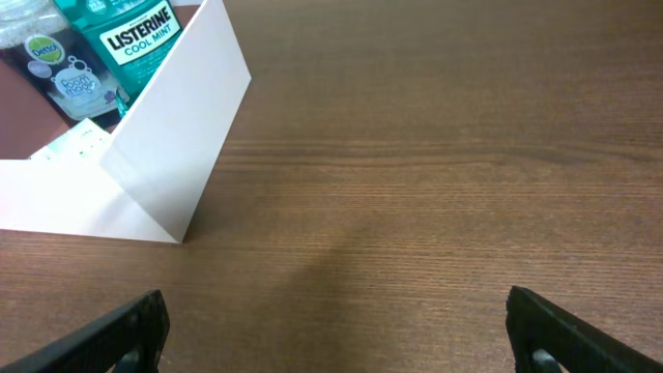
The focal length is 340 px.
[request] Specify the displacement of the fingertips to the mouthwash near (136,41), resolved along the gripper's left-right, up-down and forward-back axes. Use inches. Return JSON. Use signs: + is left and down and forward.
[reply] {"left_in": 5.8, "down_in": -2.6, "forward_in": 7.9}
